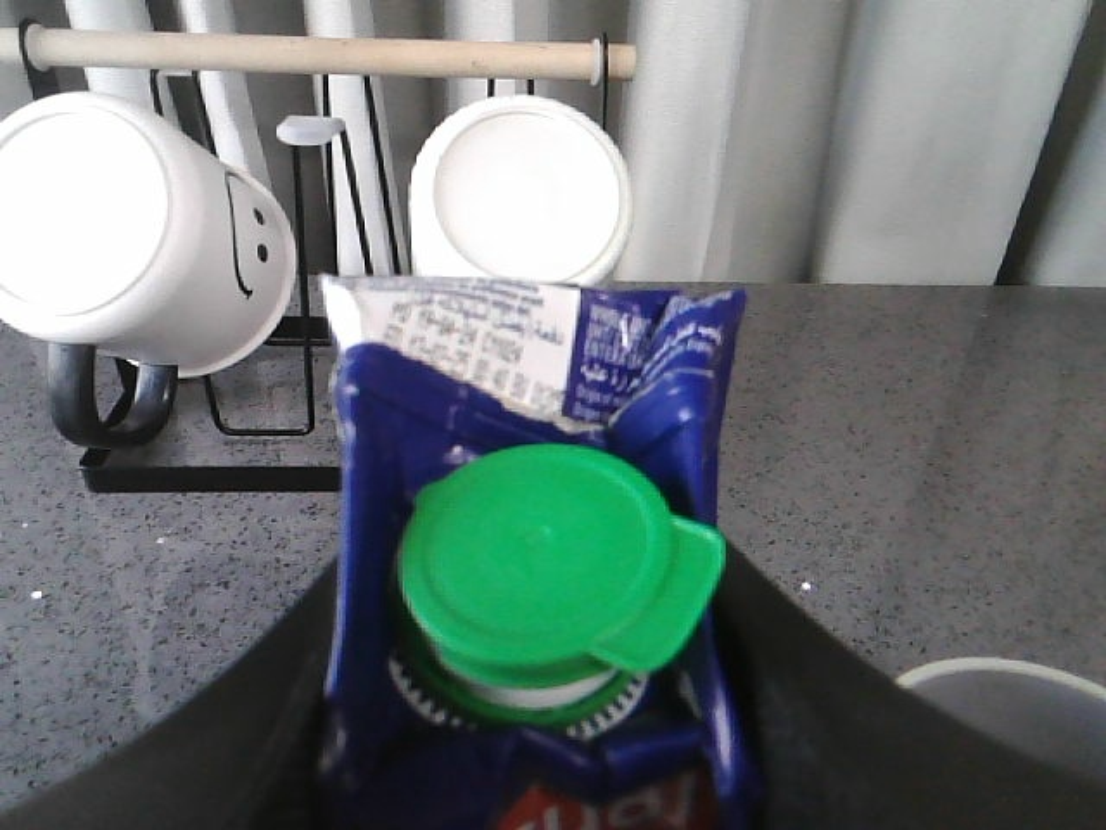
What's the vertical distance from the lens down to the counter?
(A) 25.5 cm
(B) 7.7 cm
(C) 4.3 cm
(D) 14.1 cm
(A) 25.5 cm
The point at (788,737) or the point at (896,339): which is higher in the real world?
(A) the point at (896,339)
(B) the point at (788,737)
(B) the point at (788,737)
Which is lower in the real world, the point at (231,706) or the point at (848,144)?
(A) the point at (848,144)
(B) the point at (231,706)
(A) the point at (848,144)
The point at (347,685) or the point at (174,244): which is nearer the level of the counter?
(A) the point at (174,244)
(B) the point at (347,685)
(A) the point at (174,244)
